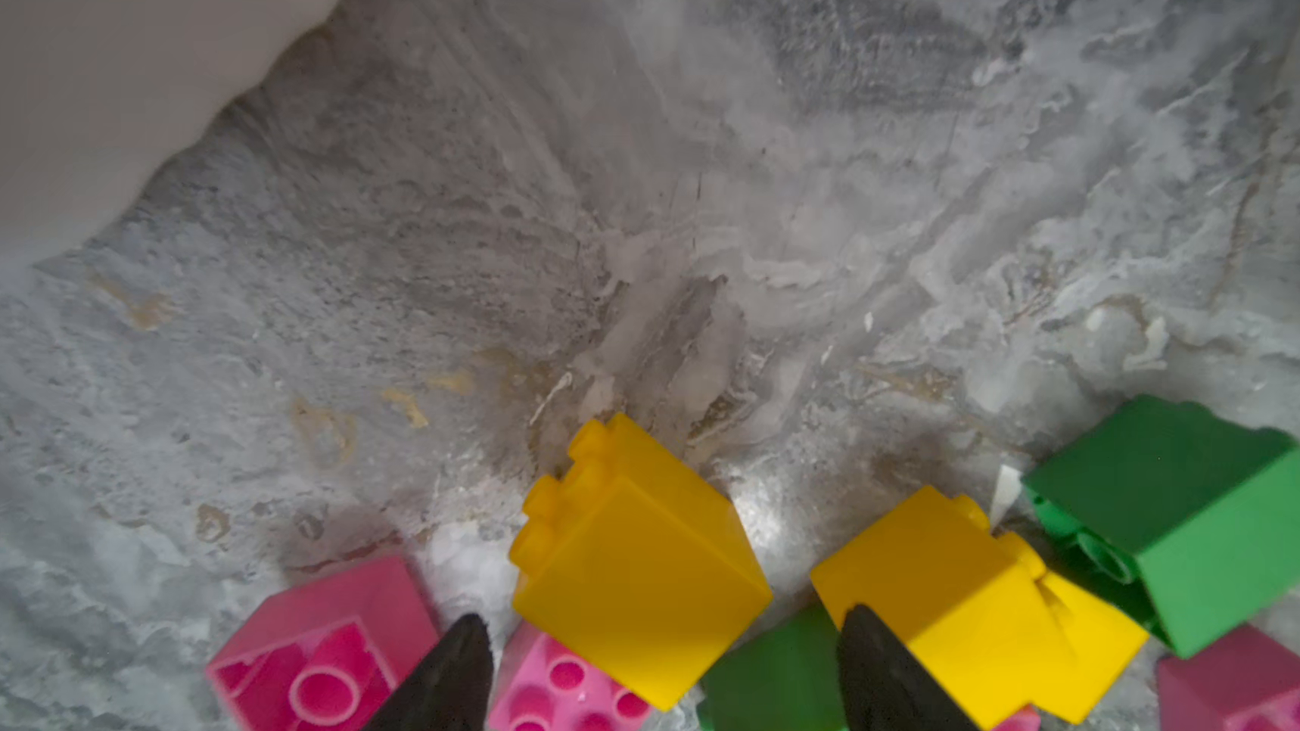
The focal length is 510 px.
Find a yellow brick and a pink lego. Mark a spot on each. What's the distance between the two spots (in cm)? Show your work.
Yellow brick: pixel (640, 583), depth ~ 9.5 cm
Pink lego: pixel (312, 664), depth ~ 10.3 cm
Difference in the image plane ~ 7.0 cm
Depth difference = 10.3 - 9.5 = 0.8 cm
Distance = sqrt(difference in the image plane**2 + depth difference**2) = sqrt(7.0**2 + 0.8**2) = 7.0 cm
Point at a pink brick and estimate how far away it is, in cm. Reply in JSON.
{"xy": [564, 711], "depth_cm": 11.4}
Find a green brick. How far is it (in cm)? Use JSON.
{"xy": [1180, 510], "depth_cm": 10.7}
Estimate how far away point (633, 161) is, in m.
0.106
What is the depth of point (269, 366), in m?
0.108
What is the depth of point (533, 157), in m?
0.104
